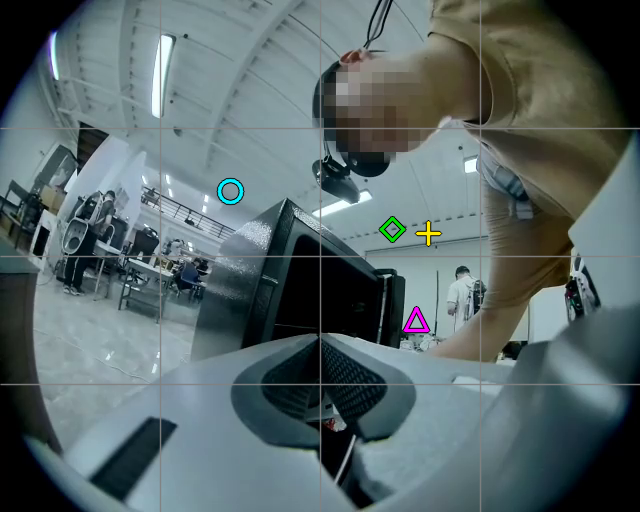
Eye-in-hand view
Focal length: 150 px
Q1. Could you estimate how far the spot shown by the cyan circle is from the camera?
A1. Around 2.61 m.

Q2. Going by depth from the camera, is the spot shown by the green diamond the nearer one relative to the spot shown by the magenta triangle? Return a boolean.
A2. false

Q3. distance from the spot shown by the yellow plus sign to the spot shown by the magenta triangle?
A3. It comes to 1.84 m.

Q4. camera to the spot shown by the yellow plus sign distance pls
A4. 2.78 m from the camera.

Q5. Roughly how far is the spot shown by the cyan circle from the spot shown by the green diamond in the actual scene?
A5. Roughly 3.58 m in a straight line.

